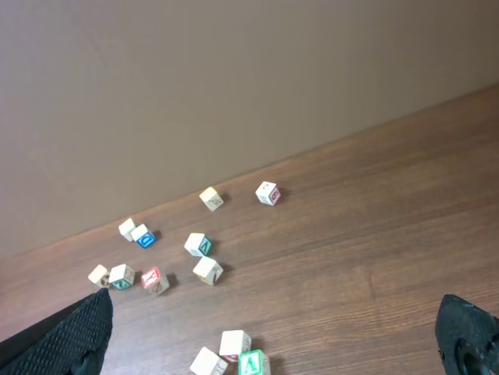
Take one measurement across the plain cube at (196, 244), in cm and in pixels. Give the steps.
Actual span ≈ 4.4 cm
Opposite edges: (185, 244), (211, 244)
Span in the image = 211 - 185 = 26 px
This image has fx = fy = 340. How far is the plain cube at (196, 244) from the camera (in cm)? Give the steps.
Depth = focal length · actual span / span in the image = 340 · 4.4 / 26 = 57.5 cm
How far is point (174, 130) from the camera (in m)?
0.634
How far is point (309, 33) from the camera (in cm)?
53.9
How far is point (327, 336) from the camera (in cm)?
42.2
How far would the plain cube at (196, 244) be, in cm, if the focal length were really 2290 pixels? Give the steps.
Depth = focal length · actual span / span in the image = 2290 · 4.4 / 26 = 387.5 cm
